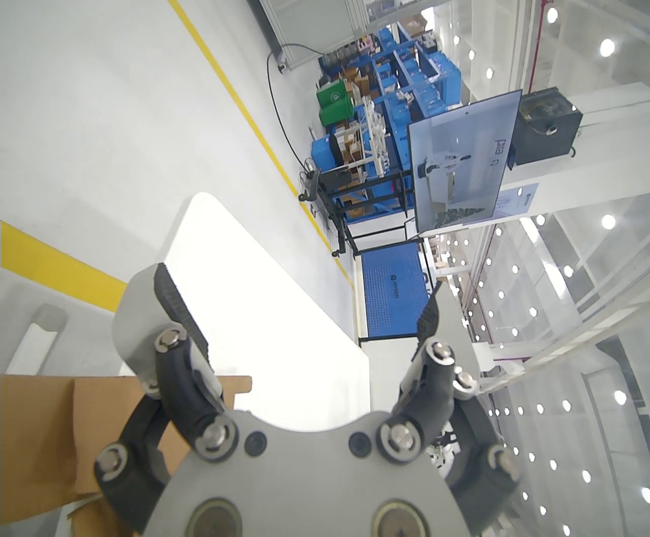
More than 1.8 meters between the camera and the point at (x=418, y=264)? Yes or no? Yes.
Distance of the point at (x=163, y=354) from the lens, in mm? Close to 81 millimeters.
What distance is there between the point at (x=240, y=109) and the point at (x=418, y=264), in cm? Just about 329.9 centimeters.
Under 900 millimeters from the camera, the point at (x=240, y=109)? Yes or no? No.
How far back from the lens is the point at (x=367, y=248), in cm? Looks like 433.1 centimeters.
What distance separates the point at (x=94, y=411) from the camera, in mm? I'd estimate 153 millimeters.
